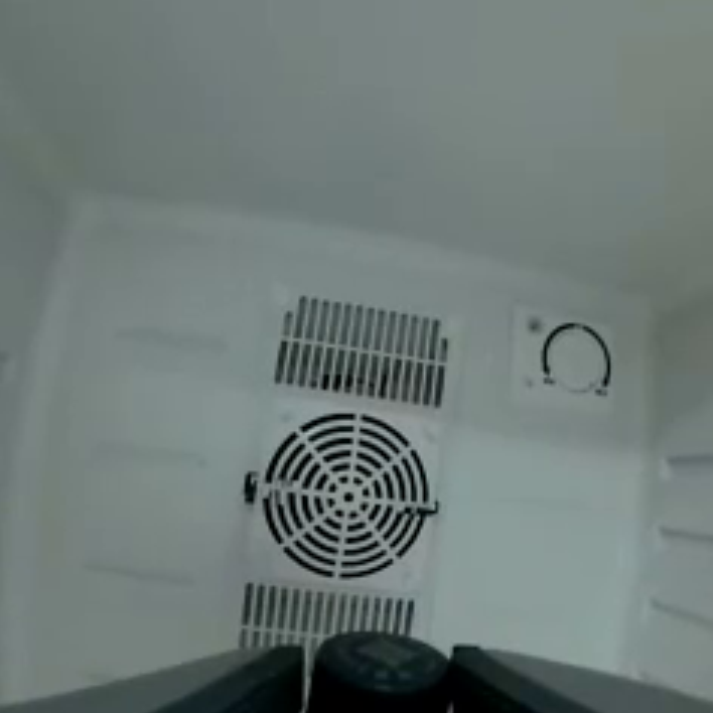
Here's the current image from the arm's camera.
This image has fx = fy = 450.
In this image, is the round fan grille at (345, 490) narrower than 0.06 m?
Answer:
No
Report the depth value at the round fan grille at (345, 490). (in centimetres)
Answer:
22.7 cm
